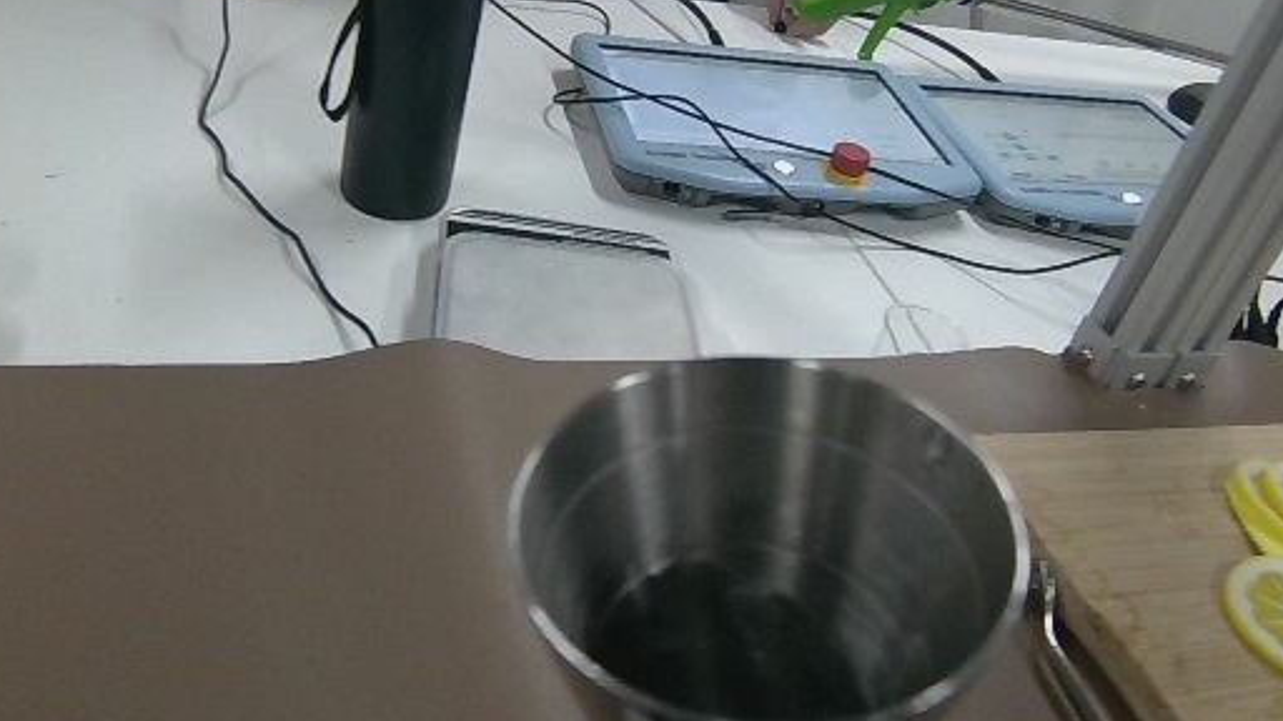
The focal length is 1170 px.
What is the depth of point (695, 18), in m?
1.15
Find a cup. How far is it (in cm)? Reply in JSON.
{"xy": [773, 559], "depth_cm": 19.1}
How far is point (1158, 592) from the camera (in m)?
0.42
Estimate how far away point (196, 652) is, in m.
0.33
